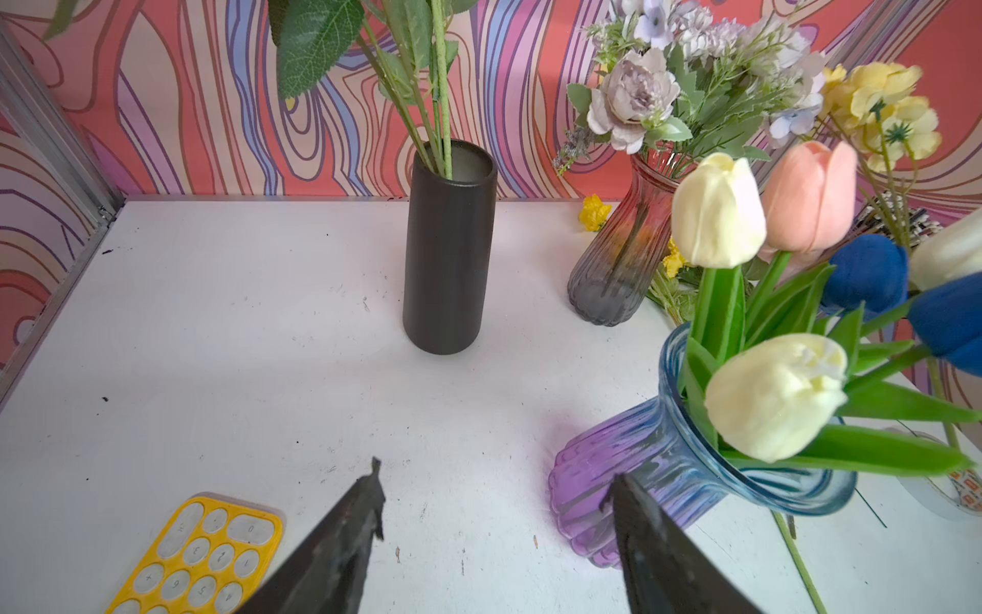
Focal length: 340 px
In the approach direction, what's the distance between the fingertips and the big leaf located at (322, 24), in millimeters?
134 millimeters
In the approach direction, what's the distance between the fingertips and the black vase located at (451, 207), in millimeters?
215 millimeters
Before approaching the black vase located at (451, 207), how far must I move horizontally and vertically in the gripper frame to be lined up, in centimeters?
left: 3.3 centimeters and up: 2.7 centimeters
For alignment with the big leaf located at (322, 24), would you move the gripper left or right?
left
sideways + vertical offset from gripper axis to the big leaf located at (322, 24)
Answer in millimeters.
left: 79 millimeters and up: 124 millimeters
